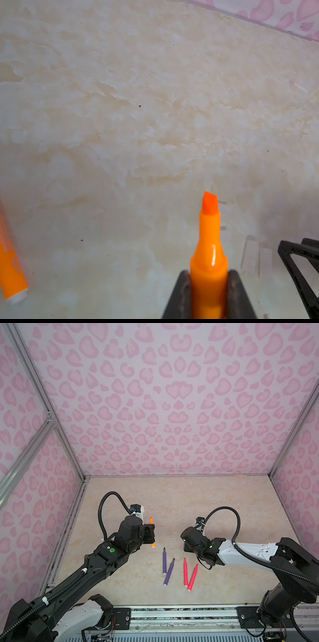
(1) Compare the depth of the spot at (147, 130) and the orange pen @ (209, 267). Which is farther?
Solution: the spot at (147, 130)
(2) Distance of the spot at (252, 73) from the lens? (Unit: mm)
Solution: 414 millimetres
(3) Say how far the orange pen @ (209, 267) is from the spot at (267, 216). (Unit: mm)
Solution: 267 millimetres
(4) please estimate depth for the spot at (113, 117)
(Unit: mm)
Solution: 314 millimetres
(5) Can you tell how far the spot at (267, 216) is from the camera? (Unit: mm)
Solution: 303 millimetres
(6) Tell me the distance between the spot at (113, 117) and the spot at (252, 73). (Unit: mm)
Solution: 282 millimetres
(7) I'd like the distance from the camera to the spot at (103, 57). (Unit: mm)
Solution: 347 millimetres
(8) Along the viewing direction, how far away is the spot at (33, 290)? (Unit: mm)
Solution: 233 millimetres
